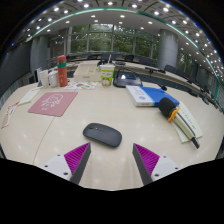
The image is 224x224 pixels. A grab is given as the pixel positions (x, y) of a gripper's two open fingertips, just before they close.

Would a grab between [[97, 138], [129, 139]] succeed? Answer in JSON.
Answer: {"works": false, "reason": "finger_hits_object"}

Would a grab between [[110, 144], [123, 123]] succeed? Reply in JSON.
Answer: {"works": false, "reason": "finger_hits_object"}

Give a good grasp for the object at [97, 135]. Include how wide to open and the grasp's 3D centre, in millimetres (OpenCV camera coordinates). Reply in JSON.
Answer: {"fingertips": [[89, 144], [101, 123]], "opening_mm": 86, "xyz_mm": [-47, 62, 246]}

